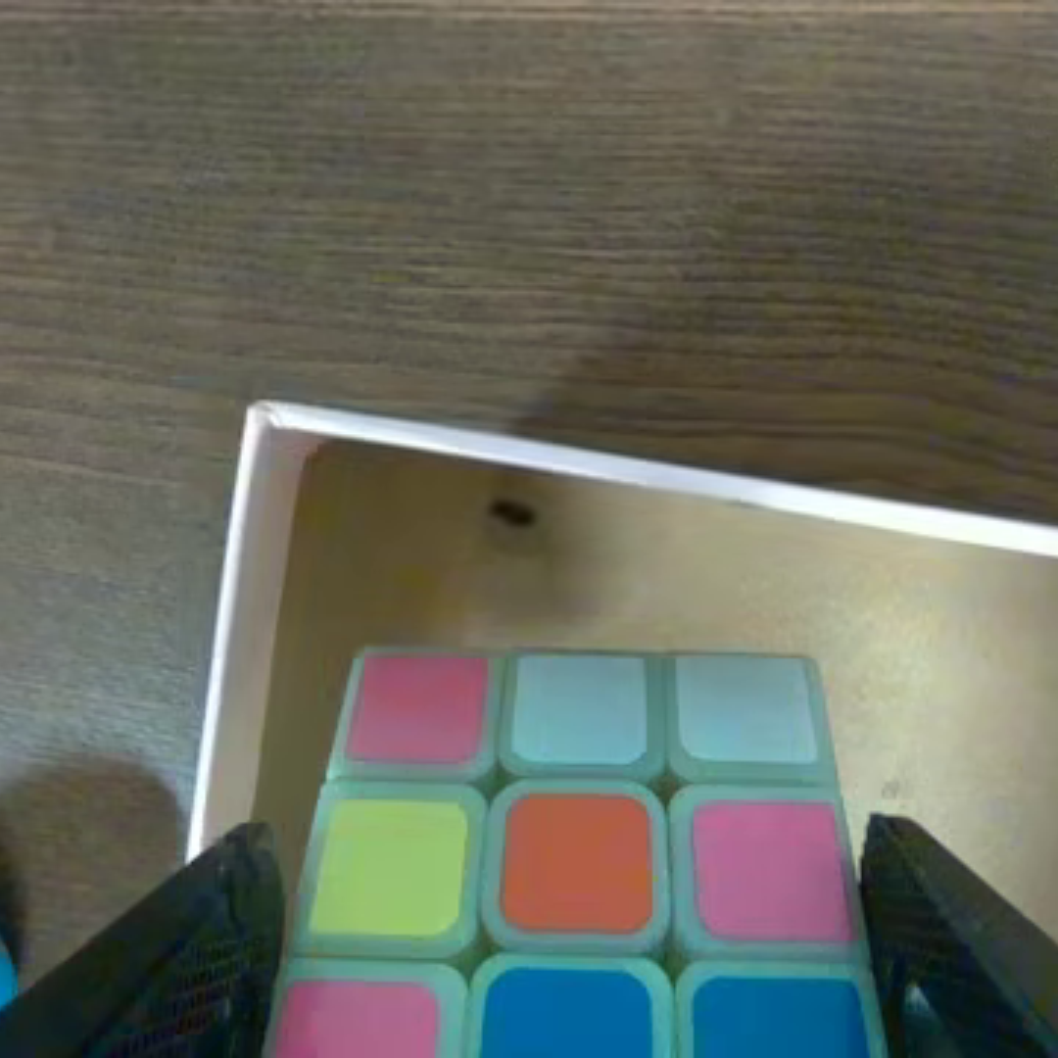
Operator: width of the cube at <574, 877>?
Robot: ~1.7 centimetres
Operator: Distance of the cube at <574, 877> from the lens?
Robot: ~8.8 centimetres
